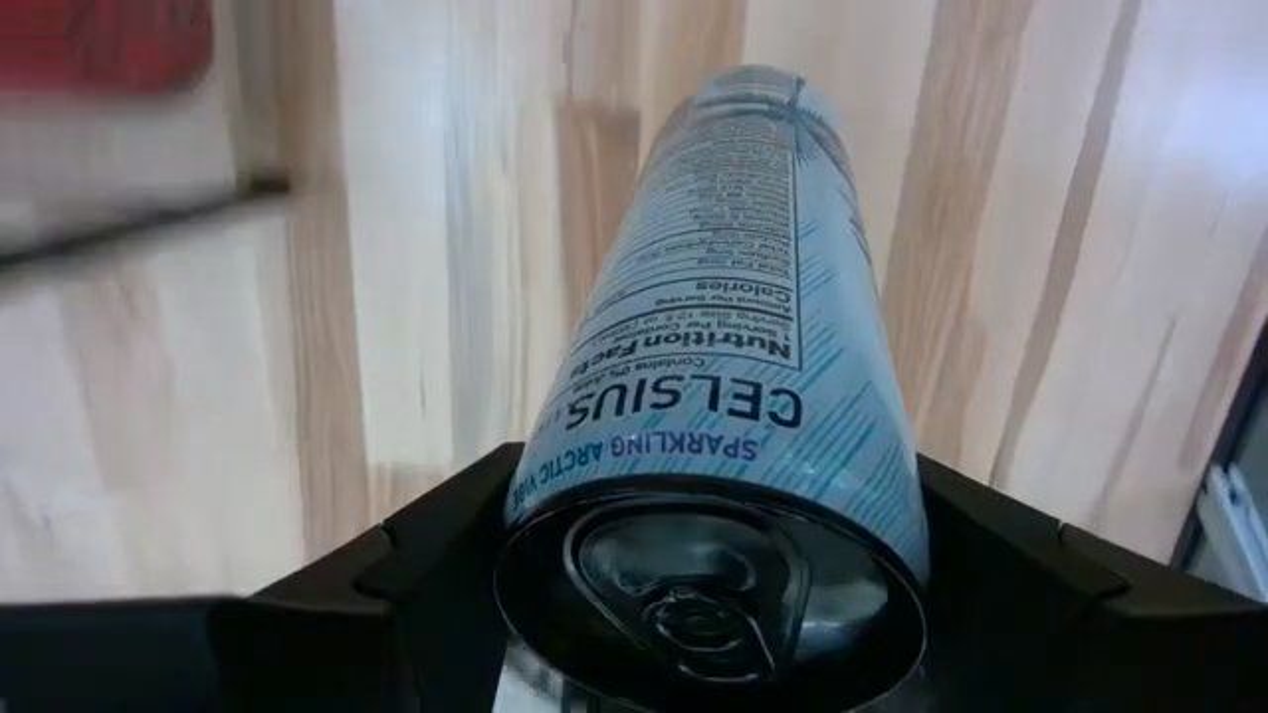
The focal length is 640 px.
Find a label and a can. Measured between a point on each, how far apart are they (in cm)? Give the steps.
Label: pixel (724, 383), depth ≈ 7.7 cm
Can: pixel (710, 575), depth ≈ 7.8 cm
Offset in the image plane ≈ 2.3 cm
Depth offset = 7.8 - 7.7 = 0.1 cm
Total distance = √(offset in the image plane² + depth offset²) = √(2.3² + 0.1²) = 2.3 cm
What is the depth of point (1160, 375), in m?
0.327
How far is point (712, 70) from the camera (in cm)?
25.7
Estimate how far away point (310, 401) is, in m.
0.283
